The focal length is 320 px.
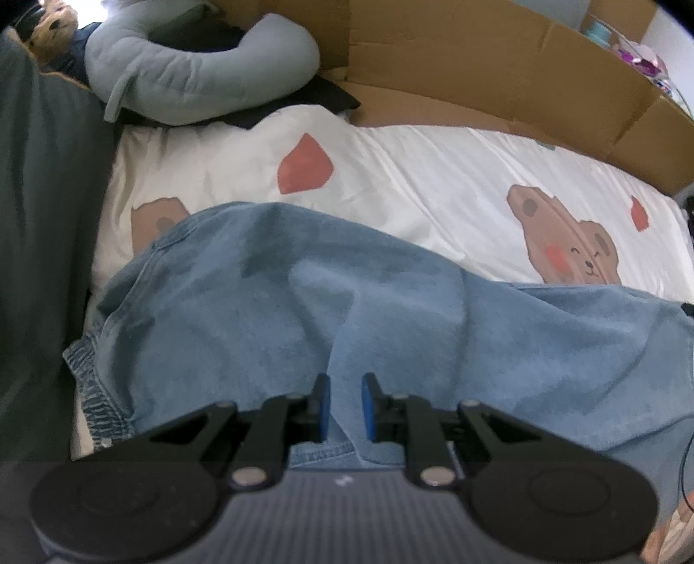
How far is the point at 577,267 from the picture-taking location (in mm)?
331

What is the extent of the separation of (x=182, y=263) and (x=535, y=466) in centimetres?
30.5

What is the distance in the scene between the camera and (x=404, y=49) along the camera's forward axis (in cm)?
38.5

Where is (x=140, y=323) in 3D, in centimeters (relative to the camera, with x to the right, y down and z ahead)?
(-19.3, 2.0, 26.7)

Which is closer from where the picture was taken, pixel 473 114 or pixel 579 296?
pixel 579 296

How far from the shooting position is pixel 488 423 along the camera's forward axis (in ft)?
0.274

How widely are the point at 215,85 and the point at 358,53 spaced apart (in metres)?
0.280

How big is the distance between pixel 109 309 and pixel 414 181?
366 millimetres

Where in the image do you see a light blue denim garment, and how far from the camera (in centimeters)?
[269, 303], 28.0 centimeters

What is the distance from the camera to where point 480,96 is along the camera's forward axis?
432mm

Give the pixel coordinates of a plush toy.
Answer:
[52, 26]

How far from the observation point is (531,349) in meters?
0.287

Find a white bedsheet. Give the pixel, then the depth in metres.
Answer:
(433, 182), 0.365 metres

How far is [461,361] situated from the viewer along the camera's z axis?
11.25 inches

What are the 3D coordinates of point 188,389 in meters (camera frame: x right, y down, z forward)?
(-0.140, 0.078, 0.263)

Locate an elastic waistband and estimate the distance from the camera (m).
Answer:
(93, 390), 0.232 m

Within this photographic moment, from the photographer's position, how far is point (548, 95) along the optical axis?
37.6 cm

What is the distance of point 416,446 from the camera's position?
0.236ft

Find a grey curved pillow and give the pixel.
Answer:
(195, 73)

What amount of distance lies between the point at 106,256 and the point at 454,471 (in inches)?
14.22

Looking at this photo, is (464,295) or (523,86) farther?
(523,86)

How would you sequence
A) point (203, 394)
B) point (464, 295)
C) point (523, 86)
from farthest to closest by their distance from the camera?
point (523, 86) → point (464, 295) → point (203, 394)
